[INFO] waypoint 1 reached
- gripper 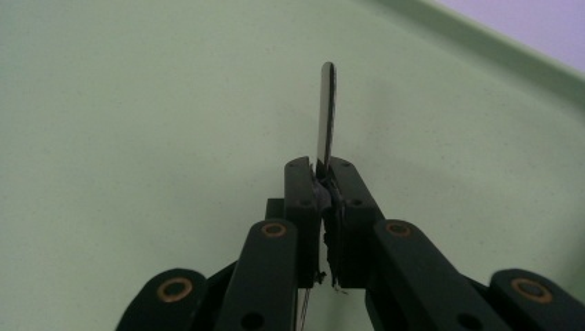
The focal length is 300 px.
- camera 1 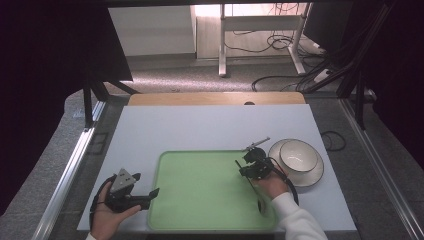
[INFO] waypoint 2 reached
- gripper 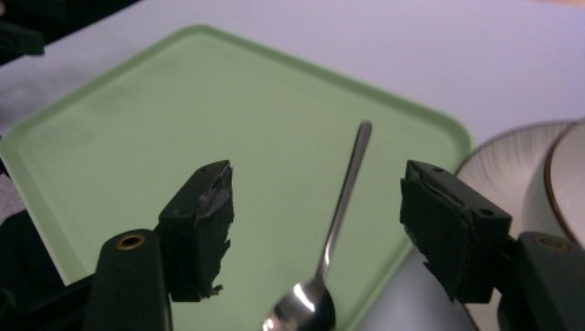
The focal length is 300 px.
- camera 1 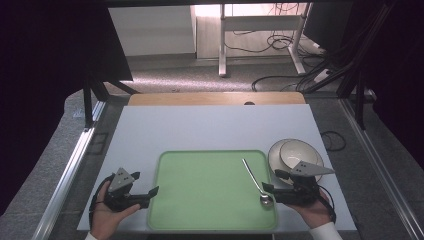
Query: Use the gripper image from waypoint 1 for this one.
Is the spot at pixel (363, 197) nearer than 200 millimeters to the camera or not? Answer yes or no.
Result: yes
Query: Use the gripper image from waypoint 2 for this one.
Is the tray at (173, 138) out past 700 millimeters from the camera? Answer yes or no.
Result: no
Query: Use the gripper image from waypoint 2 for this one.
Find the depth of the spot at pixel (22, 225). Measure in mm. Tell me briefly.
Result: Seen from the camera, the spot at pixel (22, 225) lies at a depth of 247 millimeters.
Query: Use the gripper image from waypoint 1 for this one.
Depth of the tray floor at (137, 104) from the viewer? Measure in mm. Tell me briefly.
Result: The camera is separated from the tray floor at (137, 104) by 154 millimeters.
